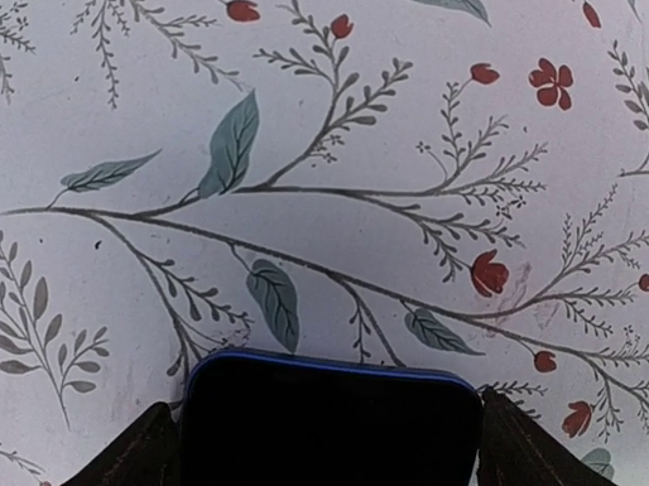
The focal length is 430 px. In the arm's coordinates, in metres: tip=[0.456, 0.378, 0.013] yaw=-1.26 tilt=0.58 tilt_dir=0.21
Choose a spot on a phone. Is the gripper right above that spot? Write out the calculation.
Phone: at (287, 432)
Where the gripper would land: (329, 425)
Gap right in the picture ≈ -0.010 m
Gap up in the picture ≈ -0.002 m
Picture right, in the arm's axes = (cos(yaw), sin(yaw)) = (cos(-1.26), sin(-1.26)) = (0.306, -0.952)
Picture up, in the arm's axes = (-sin(yaw), cos(yaw)) = (0.952, 0.306)
Move = gap right × picture right + gap up × picture up = -0.010 × (0.306, -0.952) + (-0.002) × (0.952, 0.306) = (-0.005, 0.009) m
Goal = tip + move = (0.456, 0.378) + (-0.005, 0.009) = (0.451, 0.387) m
Distance to move = √((-0.005)² + 0.009²) = 0.010 m
Lined up (within 0.02 m)? 0.010 < 0.02, so yes
